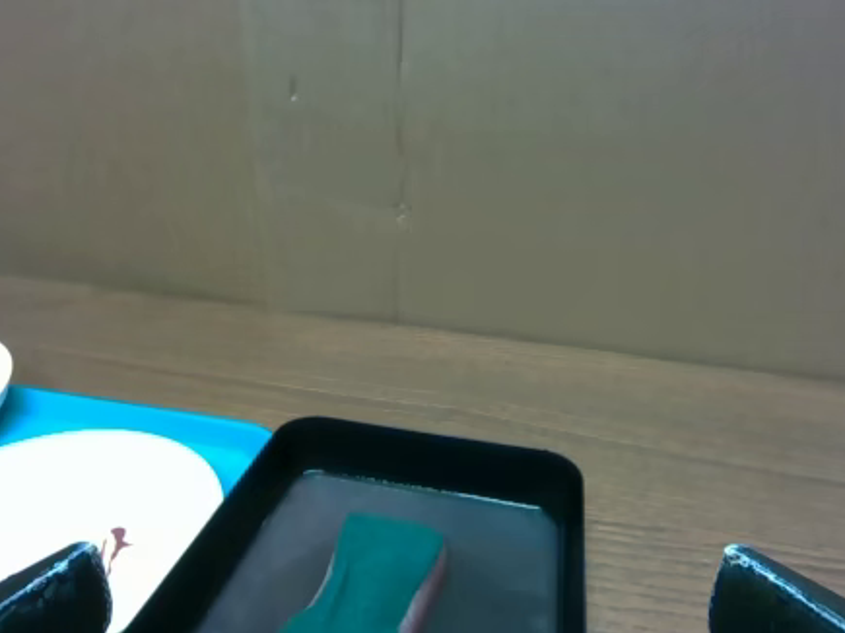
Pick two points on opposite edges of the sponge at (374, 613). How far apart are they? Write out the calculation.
Physical span ≈ 4.9 cm
Endpoints: (318, 593), (418, 629)
Apparent span = √((418 − 318)² + (629 − 593)²) = 106 px
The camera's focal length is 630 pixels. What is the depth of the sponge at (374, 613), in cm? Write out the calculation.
Distance = focal length × physical span / apparent span = 630 × 4.9 / 106 = 29.1 cm
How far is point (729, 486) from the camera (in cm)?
41.8
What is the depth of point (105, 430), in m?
0.450
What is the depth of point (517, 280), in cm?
59.9
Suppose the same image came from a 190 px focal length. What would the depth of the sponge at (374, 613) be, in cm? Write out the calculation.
Distance = focal length × physical span / apparent span = 190 × 4.9 / 106 = 8.8 cm
